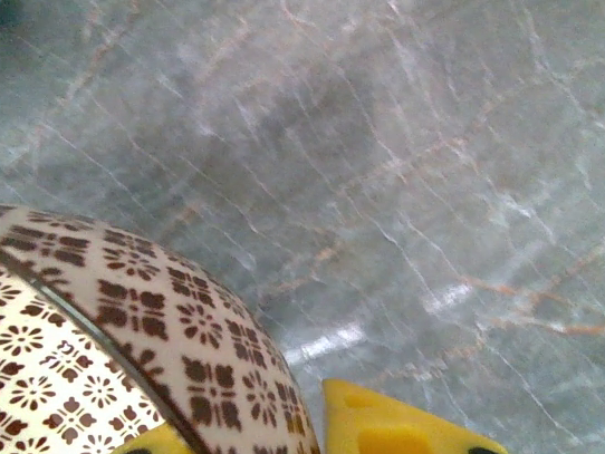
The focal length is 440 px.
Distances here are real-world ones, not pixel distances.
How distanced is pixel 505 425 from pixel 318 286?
84mm

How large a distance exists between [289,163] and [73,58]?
6.9 cm

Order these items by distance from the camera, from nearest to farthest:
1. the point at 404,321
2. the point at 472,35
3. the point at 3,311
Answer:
the point at 3,311 < the point at 472,35 < the point at 404,321

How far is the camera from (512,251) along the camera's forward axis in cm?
13.4

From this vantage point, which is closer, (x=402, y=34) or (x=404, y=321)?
(x=402, y=34)

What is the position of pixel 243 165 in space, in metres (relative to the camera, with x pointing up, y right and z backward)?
(0.018, -0.018, -0.132)

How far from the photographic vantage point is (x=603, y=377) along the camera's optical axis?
0.143m

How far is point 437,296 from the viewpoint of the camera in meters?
0.139

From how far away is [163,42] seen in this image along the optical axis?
12.5 centimetres

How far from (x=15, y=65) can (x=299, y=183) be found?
9.0 centimetres

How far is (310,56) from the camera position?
124mm

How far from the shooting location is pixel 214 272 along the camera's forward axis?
0.141 metres

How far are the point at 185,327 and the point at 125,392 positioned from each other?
0.075 meters

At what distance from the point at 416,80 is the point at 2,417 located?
141mm

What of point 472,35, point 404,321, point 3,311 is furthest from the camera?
point 404,321

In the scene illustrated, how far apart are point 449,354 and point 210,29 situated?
0.125 meters

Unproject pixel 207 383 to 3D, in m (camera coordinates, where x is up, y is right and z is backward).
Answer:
(-0.018, -0.011, -0.050)

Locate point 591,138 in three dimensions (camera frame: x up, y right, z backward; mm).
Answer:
(26, 84, -125)

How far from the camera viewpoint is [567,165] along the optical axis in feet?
0.419

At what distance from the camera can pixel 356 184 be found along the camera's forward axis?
132 mm

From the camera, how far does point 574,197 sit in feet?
0.426
